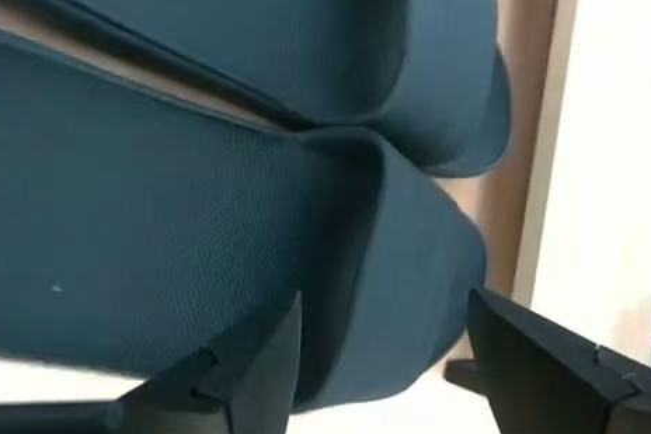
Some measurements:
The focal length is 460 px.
What distance is the black slide at <334, 51> from the camera at (cm)? Roughly is fine. Number only.
=> 16
Align with the black slide at <334, 51>: left or right?
=> left
